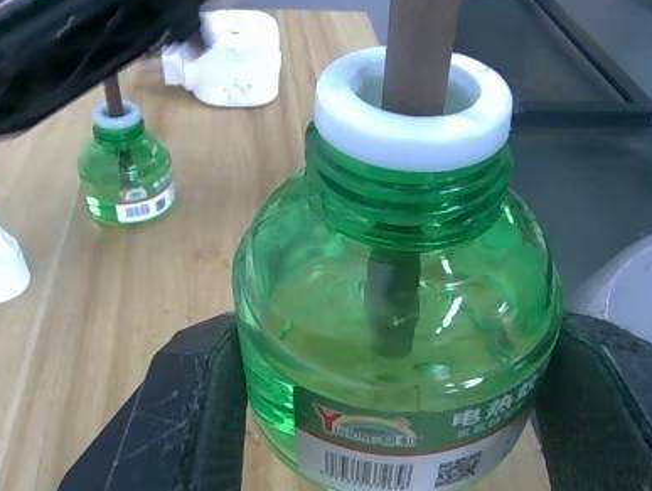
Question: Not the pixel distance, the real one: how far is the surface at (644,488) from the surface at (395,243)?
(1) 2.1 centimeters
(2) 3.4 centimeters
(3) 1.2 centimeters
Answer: 2

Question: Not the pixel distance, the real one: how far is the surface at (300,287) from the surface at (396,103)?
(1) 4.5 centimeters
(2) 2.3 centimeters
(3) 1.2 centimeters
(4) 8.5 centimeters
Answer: 2

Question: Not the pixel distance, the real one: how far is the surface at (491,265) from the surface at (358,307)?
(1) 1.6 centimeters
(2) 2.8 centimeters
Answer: 1

